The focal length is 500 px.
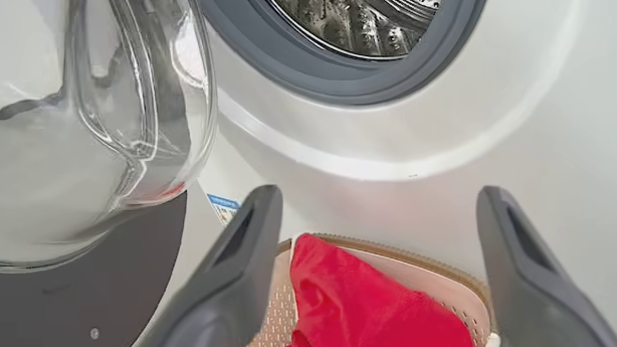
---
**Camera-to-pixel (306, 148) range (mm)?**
563 mm from the camera.

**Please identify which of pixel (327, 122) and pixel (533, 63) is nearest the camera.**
Pixel (533, 63), I think.

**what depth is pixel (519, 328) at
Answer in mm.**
That's 79 mm.

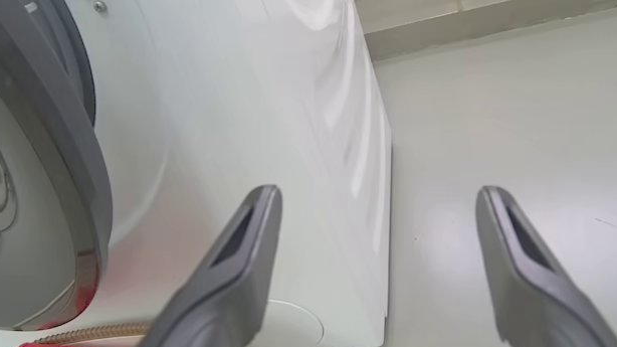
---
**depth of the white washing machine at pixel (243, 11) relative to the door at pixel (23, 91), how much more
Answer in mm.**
Close to 66 mm.

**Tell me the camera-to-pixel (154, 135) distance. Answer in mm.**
Its depth is about 415 mm.

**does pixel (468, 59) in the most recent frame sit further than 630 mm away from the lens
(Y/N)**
Y

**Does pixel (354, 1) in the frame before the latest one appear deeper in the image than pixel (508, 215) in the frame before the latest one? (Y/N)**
Y

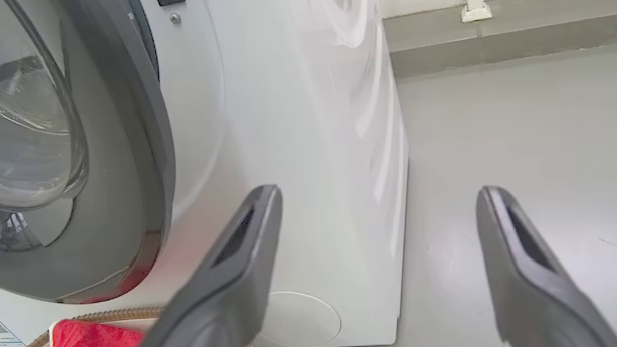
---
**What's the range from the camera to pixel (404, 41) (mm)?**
1258 mm from the camera.

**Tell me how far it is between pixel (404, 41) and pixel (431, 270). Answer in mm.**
About 733 mm.

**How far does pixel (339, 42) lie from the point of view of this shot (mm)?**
Around 502 mm.

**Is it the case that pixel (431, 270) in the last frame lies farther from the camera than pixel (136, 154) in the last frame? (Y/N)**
Y

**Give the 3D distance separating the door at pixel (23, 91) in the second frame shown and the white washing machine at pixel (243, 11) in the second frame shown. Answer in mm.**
I get 140 mm.

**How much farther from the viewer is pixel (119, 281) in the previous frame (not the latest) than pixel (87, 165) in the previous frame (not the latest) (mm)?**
The gap is 210 mm.

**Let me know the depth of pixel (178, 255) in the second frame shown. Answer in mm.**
Looks like 491 mm.

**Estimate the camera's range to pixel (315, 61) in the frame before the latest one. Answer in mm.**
Pixel (315, 61) in the frame before the latest one sits about 485 mm away.

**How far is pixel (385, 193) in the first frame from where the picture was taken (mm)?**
It's about 509 mm away.

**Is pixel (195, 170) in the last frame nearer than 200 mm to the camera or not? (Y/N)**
N

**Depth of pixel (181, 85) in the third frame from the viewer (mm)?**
About 448 mm from the camera.

